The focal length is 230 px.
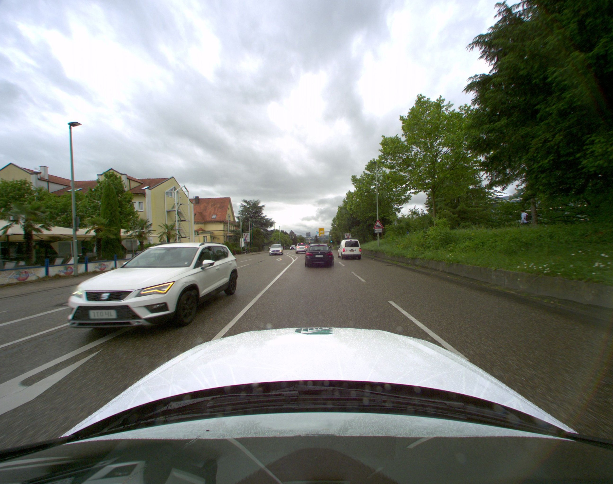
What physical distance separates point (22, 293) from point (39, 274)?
332 centimetres

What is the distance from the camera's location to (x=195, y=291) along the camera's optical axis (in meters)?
4.75

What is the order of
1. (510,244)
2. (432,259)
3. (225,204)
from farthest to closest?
(225,204), (432,259), (510,244)

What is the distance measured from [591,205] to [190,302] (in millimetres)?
12659

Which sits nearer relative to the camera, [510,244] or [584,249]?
[584,249]

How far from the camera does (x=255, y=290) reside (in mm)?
7347

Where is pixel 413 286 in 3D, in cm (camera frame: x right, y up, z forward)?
(344, -152, 768)

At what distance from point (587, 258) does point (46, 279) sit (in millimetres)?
21023

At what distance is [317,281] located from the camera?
9.00 meters

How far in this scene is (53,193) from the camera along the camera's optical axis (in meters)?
36.2

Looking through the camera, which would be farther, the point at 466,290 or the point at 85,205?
the point at 85,205

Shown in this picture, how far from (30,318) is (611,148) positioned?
12.5 meters

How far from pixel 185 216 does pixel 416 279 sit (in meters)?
45.2

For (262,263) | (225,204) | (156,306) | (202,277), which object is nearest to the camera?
(156,306)

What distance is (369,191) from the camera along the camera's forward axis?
2592 centimetres

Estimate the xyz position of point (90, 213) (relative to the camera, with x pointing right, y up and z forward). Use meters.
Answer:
(-27.15, 3.36, 28.23)

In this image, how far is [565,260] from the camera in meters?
5.67

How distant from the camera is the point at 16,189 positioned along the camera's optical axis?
29.8 metres

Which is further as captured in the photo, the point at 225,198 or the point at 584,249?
the point at 225,198

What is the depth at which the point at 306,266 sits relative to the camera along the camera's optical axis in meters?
13.9

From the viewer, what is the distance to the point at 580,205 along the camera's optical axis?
8.01m

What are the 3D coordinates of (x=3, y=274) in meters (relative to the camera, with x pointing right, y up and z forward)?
(-16.26, -1.77, 12.13)

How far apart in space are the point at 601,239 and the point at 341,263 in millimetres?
11960
